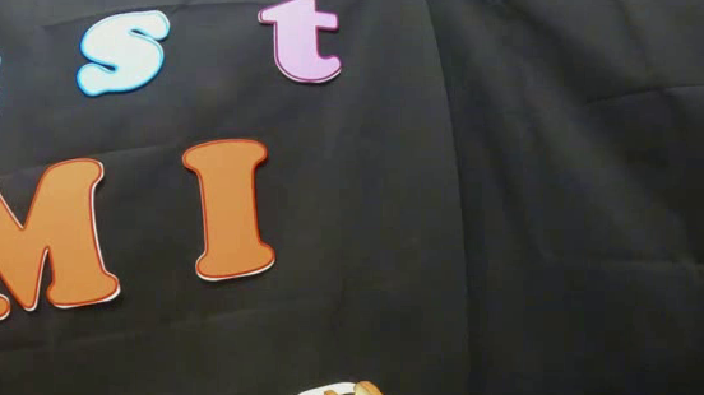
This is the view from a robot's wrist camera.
**Which object has the greater depth, pixel 481,59 or pixel 100,368?**
Pixel 481,59

**Measure the straight-line distance from pixel 111,199 to pixel 638,306. I need it in inches.**
40.6 inches

**Measure pixel 100,368 to pixel 481,59, straight line. I need it in inches.**
46.7 inches

**Which of pixel 351,353 and pixel 124,347 is the camera farther from?**
Pixel 351,353

**Between pixel 203,340 and pixel 351,353, what's the distance? I need it in inches.**
12.9 inches

**Find the depth of pixel 111,199. I need it in inches.**
26.6 inches

**distance camera pixel 638,306
I need it in inches.**
24.9 inches

